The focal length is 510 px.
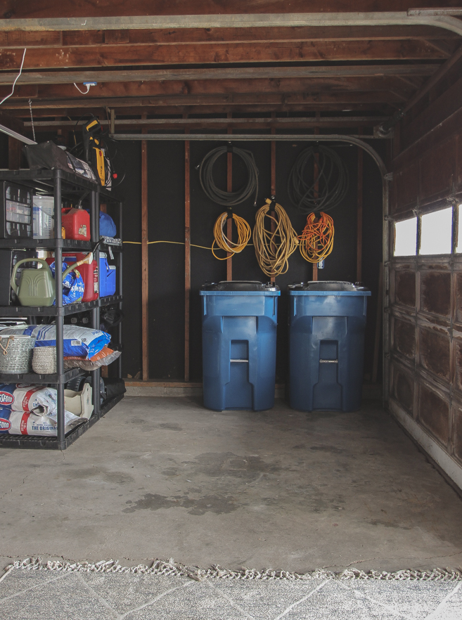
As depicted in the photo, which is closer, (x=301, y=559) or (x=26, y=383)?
(x=301, y=559)

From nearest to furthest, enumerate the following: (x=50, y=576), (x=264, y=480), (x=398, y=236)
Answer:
(x=50, y=576), (x=264, y=480), (x=398, y=236)

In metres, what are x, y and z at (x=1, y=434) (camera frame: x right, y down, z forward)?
(-1.66, 0.90, 3.67)

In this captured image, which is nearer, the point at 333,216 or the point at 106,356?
the point at 106,356

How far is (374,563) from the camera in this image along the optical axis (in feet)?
7.24

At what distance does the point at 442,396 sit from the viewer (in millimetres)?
3206

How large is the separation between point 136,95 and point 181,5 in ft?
4.83

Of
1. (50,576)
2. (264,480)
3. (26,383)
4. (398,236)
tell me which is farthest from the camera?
(398,236)

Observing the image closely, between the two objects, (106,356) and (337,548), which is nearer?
(337,548)

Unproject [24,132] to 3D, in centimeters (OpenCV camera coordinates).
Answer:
(-211, -181, 508)

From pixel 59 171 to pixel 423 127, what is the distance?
2.64 m

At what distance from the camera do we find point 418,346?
3733 mm

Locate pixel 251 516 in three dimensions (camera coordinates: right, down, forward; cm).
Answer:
(10, 104, 260)

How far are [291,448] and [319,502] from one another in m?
0.83

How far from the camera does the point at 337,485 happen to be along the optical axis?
2.99 m

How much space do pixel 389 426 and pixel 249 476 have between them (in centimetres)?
157

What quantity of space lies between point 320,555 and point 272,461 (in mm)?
1101

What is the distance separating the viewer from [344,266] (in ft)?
16.4

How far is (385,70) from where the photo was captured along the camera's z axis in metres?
3.50

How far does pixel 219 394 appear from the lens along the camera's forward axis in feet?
14.8

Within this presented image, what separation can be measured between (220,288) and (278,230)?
897 mm

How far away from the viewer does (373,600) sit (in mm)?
1968

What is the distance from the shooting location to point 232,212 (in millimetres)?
4939
